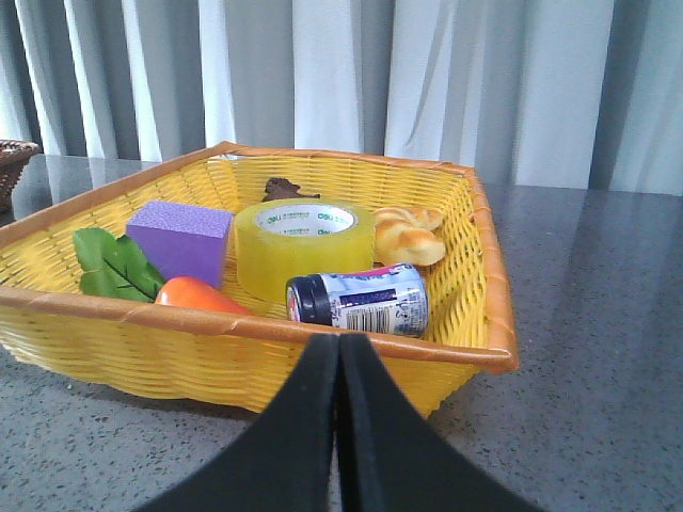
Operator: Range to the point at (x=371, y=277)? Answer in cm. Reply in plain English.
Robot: About 31.6 centimeters.
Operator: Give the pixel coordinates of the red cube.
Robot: I can't see the red cube here.
